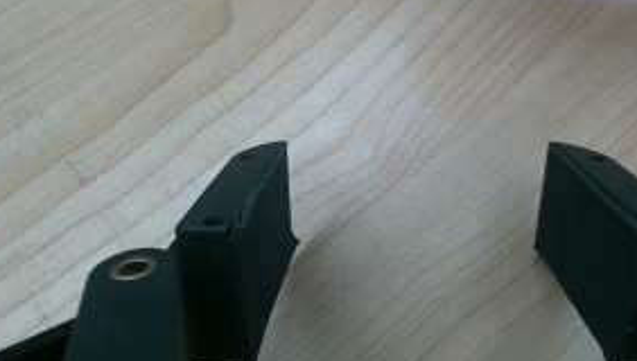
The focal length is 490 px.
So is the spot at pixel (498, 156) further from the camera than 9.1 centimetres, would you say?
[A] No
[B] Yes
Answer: [B] Yes
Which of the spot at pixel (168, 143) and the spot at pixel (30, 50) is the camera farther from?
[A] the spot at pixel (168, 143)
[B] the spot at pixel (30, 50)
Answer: [B] the spot at pixel (30, 50)
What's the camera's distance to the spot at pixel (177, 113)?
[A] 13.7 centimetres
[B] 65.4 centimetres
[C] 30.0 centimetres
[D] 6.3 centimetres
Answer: [A] 13.7 centimetres
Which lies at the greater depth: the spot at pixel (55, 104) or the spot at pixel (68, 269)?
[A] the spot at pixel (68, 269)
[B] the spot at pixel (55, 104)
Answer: [B] the spot at pixel (55, 104)
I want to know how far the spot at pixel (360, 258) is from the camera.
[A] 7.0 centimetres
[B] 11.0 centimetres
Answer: [B] 11.0 centimetres
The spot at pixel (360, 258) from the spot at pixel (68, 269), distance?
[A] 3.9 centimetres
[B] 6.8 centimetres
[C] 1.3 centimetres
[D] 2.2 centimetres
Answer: [B] 6.8 centimetres
